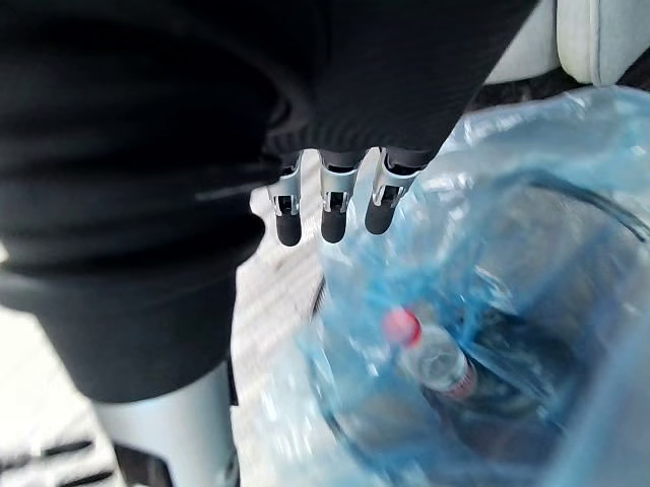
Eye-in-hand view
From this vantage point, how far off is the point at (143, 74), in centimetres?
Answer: Approximately 3.9 cm.
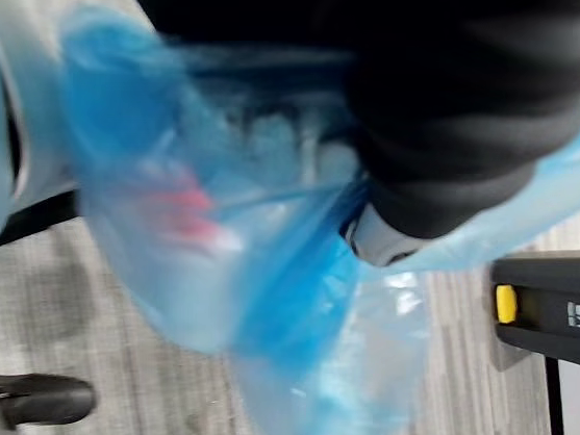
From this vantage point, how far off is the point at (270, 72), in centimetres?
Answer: Approximately 6.9 cm.
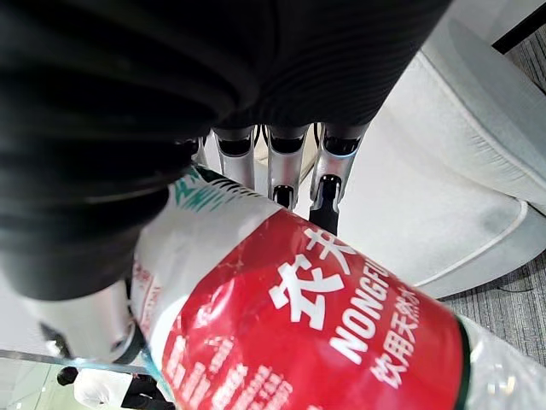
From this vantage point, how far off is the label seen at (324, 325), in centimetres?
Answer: Approximately 6.7 cm.
